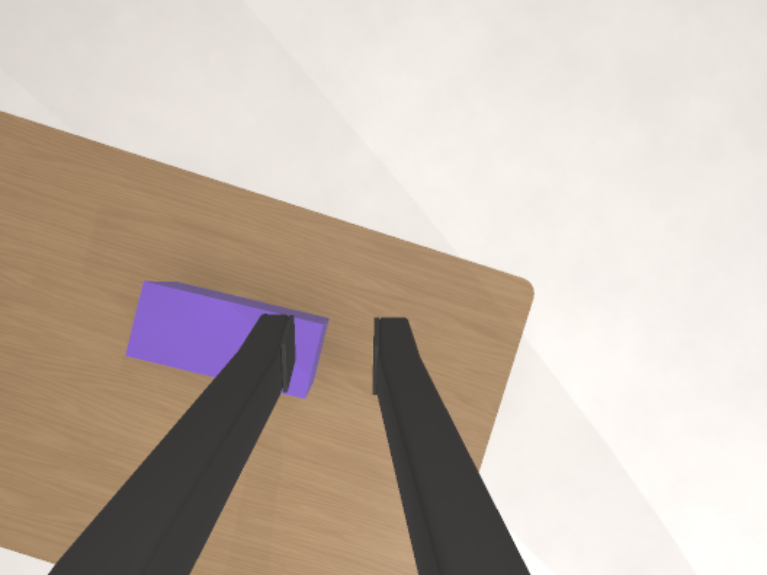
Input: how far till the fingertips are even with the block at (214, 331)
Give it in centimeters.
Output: The block at (214, 331) is 18.2 centimeters ahead.
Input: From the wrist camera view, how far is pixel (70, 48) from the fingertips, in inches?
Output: Close to 15.5 inches.
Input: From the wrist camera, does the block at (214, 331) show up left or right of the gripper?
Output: I'd say left.
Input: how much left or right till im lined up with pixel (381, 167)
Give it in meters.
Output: Roughly 0.013 meters to the right.
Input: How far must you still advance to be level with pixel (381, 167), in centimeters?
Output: Estimated 29.3 centimeters.
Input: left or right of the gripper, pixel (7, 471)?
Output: Going by the photo, left.
